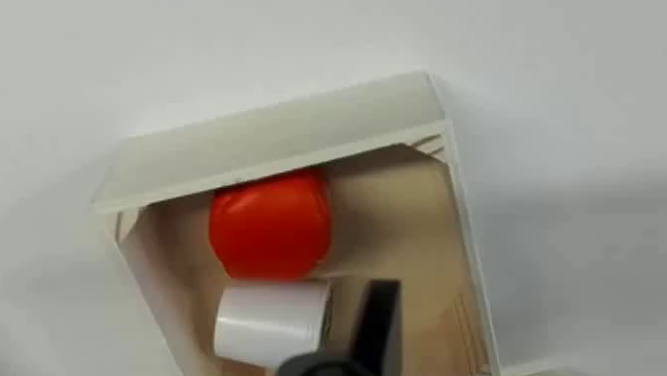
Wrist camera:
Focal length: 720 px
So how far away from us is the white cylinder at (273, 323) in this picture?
About 32.2 centimetres.
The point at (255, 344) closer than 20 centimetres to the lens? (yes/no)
No.
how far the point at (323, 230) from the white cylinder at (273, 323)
About 5.0 centimetres.
